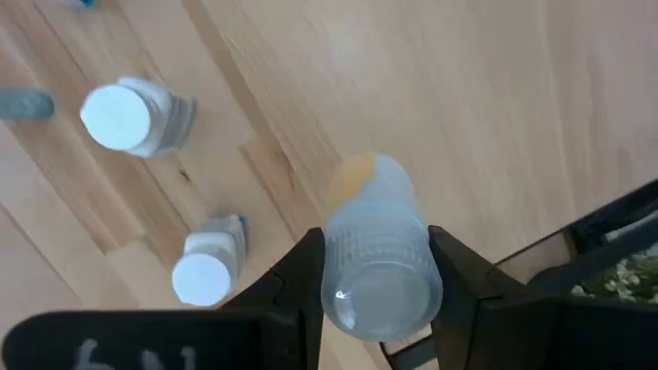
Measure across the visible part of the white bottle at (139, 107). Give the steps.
True span ≈ 4.7 cm
Opposite edges: (125, 150), (148, 81)
Span in pixels = √((148 - 125)² + (150 - 81)²) = 73 px
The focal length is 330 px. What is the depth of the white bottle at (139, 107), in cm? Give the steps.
Depth = focal length · true span / span in pixels = 330 · 4.7 / 73 = 21.2 cm
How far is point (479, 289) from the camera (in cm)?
6.6
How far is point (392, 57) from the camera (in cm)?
14.5
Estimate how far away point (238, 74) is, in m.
0.280
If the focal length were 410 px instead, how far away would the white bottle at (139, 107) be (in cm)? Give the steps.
Depth = focal length · true span / span in pixels = 410 · 4.7 / 73 = 26.4 cm
